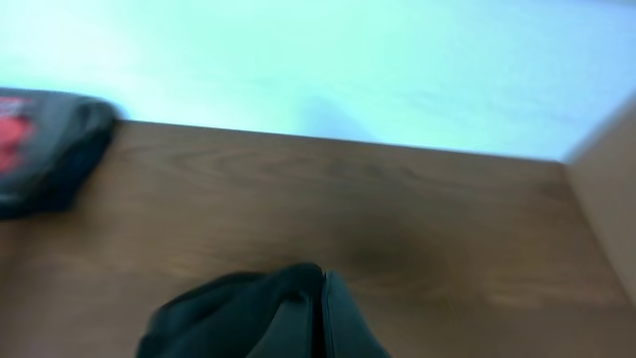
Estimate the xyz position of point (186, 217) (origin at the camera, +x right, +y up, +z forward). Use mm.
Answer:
(-245, -76, 614)

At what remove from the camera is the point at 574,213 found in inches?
26.40

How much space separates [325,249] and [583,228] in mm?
532

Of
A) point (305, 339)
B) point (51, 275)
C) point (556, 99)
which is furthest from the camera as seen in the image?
point (556, 99)

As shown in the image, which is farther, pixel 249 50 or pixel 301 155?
pixel 301 155

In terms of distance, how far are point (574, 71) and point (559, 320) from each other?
17.29 inches

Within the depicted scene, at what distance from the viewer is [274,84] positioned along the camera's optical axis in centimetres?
63.3

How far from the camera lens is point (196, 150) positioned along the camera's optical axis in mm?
712

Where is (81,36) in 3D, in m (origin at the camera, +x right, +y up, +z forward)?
(-0.427, 0.259, 0.584)

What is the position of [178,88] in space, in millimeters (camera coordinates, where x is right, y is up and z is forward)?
(-280, 183, 657)

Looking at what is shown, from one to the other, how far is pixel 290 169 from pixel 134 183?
1.044 ft

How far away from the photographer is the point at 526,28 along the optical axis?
51.9 cm

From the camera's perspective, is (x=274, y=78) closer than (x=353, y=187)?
Yes

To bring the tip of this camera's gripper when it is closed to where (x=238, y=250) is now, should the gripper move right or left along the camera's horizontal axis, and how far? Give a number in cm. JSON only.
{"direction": "left", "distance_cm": 13.9}

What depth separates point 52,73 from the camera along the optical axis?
0.65 meters

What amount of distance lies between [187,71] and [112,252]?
14.19 inches

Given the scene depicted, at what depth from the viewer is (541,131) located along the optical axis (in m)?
0.69

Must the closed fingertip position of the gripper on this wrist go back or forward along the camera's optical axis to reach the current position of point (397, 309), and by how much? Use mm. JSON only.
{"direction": "forward", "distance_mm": 441}

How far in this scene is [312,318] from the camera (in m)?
0.07

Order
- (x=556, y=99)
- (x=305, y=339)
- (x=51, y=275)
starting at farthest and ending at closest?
(x=556, y=99) > (x=51, y=275) > (x=305, y=339)

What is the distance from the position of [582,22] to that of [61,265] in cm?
95.0

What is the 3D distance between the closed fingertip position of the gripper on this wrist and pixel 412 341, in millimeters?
495

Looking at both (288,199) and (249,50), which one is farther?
(288,199)

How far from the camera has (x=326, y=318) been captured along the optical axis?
6.8cm

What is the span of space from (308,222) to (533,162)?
0.55 meters

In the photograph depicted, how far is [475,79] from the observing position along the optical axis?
601 millimetres

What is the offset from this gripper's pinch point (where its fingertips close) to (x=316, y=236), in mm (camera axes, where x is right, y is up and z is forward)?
(3, -75, 512)
